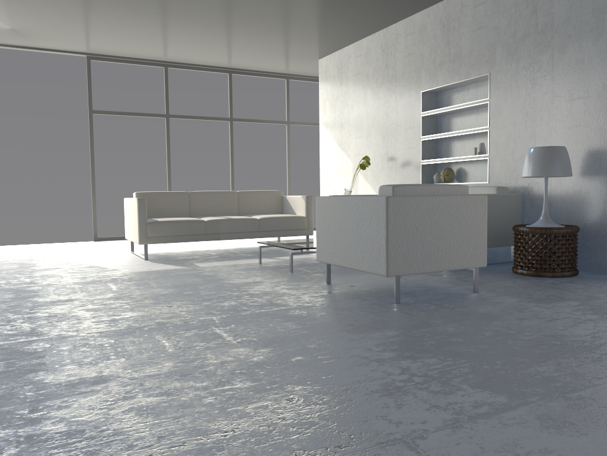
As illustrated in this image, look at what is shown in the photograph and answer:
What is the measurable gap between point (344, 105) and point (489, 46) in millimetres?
2457

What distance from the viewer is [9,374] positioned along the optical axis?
6.00ft

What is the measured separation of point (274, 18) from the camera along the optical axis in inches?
223

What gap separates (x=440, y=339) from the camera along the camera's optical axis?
2192 mm

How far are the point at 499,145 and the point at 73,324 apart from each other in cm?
375

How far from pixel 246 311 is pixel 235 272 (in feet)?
4.56

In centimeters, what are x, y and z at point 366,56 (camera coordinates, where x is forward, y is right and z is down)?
(641, 77, -208)

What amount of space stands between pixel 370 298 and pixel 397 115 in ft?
11.1

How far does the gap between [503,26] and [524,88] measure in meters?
0.61

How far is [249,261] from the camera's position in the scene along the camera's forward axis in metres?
4.81

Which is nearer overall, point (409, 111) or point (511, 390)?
point (511, 390)

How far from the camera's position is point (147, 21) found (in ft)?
18.8

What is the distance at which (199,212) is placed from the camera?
229 inches

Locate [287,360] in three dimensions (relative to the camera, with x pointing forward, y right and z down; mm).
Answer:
(1945, -60, 488)

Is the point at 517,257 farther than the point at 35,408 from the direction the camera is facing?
Yes

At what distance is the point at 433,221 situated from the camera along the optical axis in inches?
117

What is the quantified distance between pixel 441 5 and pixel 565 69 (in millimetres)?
1668

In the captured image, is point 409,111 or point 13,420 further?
point 409,111

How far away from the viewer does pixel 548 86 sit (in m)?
4.20

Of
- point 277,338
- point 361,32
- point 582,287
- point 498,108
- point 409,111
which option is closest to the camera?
point 277,338

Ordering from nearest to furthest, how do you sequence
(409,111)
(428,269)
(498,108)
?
(428,269), (498,108), (409,111)

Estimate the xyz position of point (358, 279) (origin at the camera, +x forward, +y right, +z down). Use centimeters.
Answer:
(374, 39, 36)

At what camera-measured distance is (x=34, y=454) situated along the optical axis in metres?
1.26
